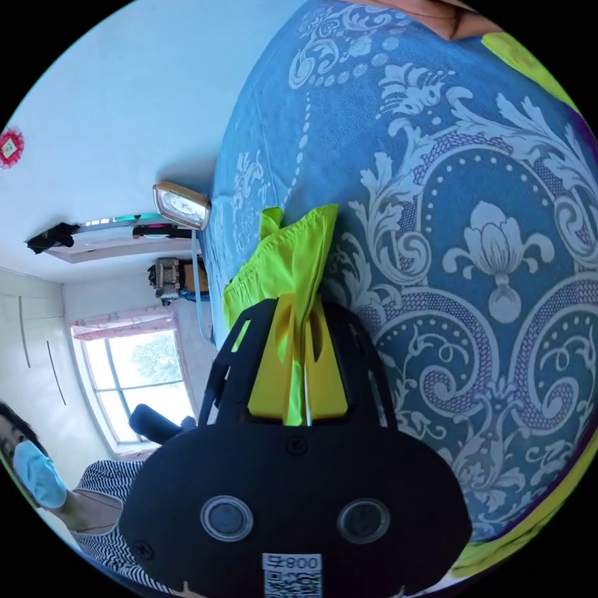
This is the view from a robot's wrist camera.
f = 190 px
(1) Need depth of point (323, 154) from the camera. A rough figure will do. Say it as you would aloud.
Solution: two hundred sixty-seven millimetres
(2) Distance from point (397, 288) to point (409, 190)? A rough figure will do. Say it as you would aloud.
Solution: one hundred ten millimetres
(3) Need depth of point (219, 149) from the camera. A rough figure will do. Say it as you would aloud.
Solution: one thousand fifty-one millimetres
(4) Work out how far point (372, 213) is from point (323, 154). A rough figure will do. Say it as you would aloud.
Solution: one hundred fifty-seven millimetres
